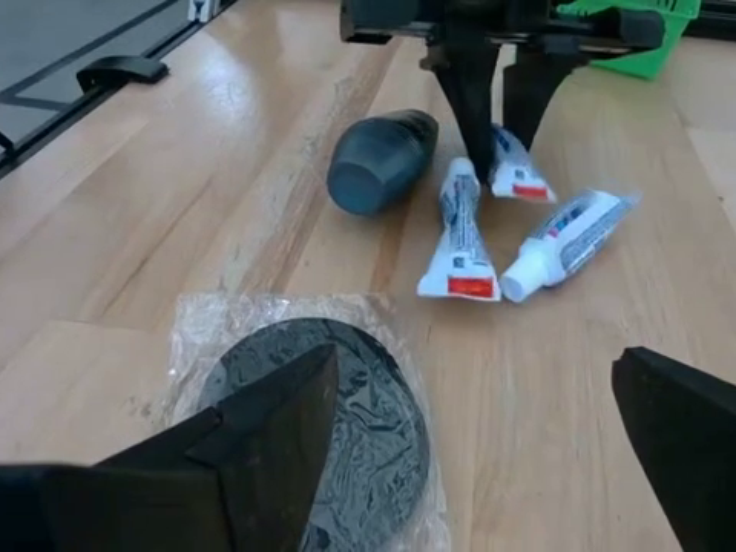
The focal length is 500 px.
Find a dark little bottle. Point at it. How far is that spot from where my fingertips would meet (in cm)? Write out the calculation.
Where the fingertips would meet: at (473, 365), depth ≈ 10.9 cm
Dark little bottle: at (384, 147), depth ≈ 24.8 cm
Ahead = object depth - fingertip depth = 24.8 - 10.9 = 13.9 cm
Right of the fingertips ≈ -3.1 cm
Down from the fingertips ≈ -8.4 cm
Total distance = sqrt(ahead^2 + right^2 + down^2) = sqrt(13.9^2 + (-3.1)^2 + (-8.4)^2) = 16.5 cm
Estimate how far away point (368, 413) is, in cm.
18.1
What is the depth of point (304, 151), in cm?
31.0
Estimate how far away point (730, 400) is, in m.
0.076
